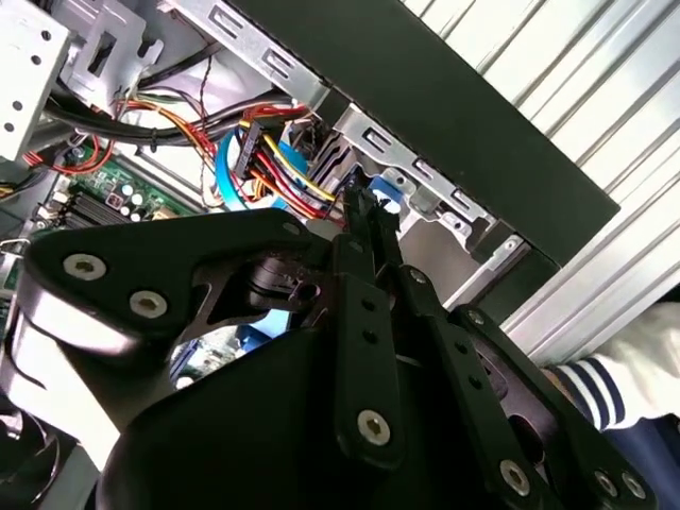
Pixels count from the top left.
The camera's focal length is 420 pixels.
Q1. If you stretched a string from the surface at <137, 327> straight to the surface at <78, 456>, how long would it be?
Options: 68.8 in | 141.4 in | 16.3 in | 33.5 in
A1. 16.3 in

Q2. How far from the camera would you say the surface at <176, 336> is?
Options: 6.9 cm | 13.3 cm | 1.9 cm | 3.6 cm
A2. 6.9 cm

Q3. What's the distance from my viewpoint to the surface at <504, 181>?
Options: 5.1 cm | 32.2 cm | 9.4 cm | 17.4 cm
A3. 17.4 cm

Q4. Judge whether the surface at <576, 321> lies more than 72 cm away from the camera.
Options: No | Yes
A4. No

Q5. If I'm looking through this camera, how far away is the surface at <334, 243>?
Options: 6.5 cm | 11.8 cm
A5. 11.8 cm

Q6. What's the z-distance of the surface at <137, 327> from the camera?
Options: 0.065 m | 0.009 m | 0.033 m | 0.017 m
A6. 0.065 m

